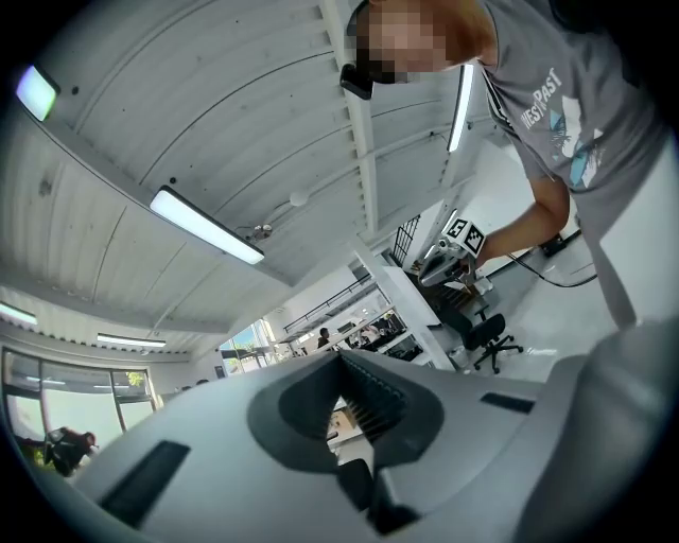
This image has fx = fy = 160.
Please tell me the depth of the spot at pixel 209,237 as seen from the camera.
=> It's 119 centimeters away.
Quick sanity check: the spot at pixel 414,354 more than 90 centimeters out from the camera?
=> yes
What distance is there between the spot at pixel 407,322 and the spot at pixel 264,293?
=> Looks like 277 centimeters.
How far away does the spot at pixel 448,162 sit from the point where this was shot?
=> Depth: 275 centimeters.
